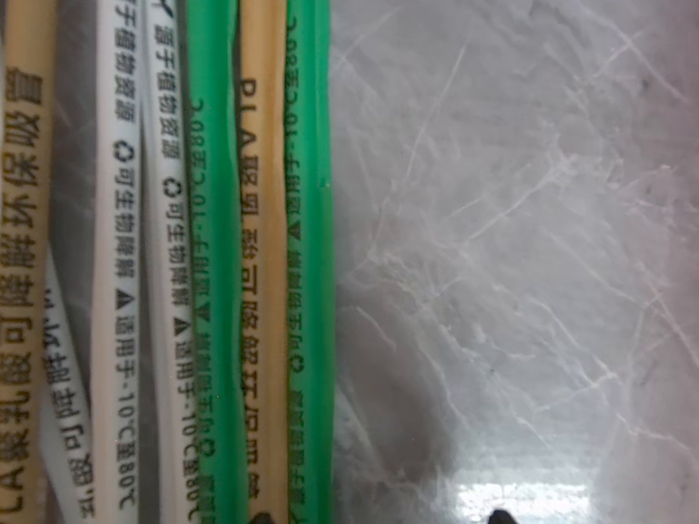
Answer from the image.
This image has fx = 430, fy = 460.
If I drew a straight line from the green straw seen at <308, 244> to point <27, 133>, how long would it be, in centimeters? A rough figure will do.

Roughly 6 cm.

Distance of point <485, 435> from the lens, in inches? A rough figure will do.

4 in from the camera.

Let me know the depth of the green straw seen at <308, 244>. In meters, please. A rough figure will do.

I'd estimate 0.10 m.

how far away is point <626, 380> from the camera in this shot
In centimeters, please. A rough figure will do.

The depth is 11 cm.

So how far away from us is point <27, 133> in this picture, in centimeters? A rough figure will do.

Point <27, 133> sits about 10 cm away.

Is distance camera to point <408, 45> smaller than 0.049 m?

No.

